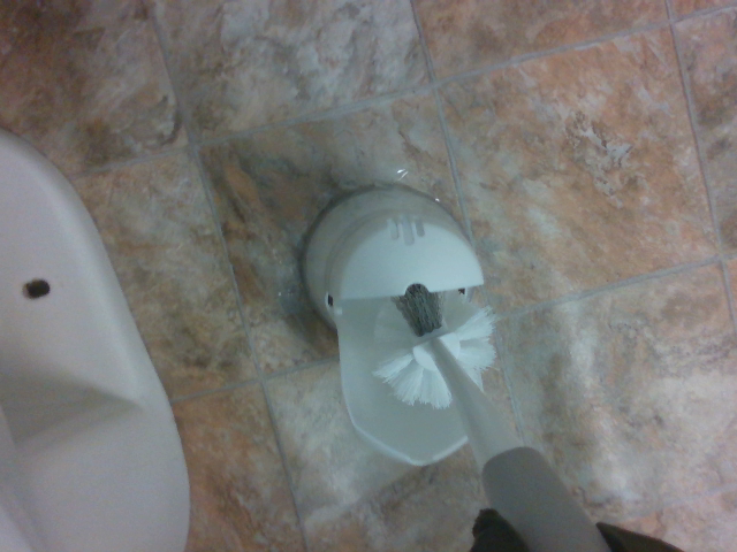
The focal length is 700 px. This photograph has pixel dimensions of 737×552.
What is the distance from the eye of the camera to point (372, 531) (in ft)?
1.968

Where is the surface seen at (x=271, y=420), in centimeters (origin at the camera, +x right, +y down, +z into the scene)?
(-8.3, 12.7, 58.5)

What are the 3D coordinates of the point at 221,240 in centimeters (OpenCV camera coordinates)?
(-12.1, -2.3, 56.7)

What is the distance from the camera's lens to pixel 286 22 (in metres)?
0.551

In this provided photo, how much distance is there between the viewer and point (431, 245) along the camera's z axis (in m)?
0.401

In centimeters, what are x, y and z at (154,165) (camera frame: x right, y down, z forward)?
(-17.1, -8.3, 55.8)

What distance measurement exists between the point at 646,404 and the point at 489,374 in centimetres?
13.6

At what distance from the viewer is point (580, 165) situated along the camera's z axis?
573 mm

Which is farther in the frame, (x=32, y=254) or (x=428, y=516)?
(x=428, y=516)

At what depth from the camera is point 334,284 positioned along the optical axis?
16.37 inches

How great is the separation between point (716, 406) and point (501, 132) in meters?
0.297

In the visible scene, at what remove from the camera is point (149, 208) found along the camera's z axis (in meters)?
0.561

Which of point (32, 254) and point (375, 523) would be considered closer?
point (32, 254)

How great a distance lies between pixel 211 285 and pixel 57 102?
185 millimetres

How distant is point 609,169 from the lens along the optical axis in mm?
575

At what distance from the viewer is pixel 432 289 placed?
0.388 meters

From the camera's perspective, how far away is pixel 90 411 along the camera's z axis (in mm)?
537

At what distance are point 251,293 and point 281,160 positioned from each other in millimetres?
112

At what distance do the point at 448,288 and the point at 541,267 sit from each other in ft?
0.693

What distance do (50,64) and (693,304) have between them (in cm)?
55.3
